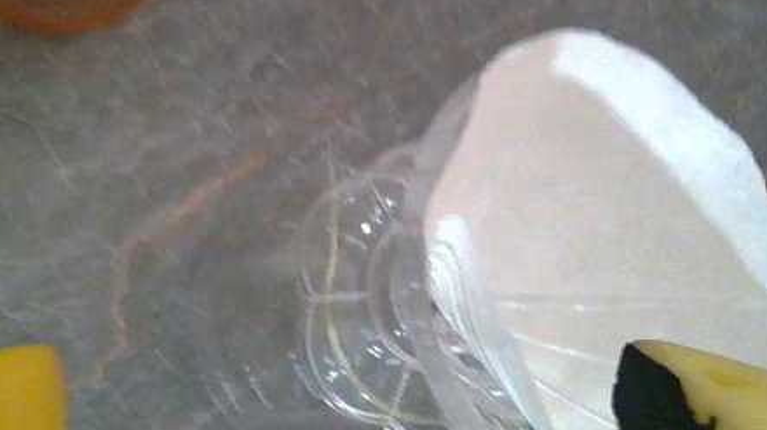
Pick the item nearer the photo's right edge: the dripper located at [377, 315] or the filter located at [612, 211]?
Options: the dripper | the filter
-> the filter
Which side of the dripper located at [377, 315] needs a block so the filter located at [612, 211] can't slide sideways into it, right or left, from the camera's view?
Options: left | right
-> right
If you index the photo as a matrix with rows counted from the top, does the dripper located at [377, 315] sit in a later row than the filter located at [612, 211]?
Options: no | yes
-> yes
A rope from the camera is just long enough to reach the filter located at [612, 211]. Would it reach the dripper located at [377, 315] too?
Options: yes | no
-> no
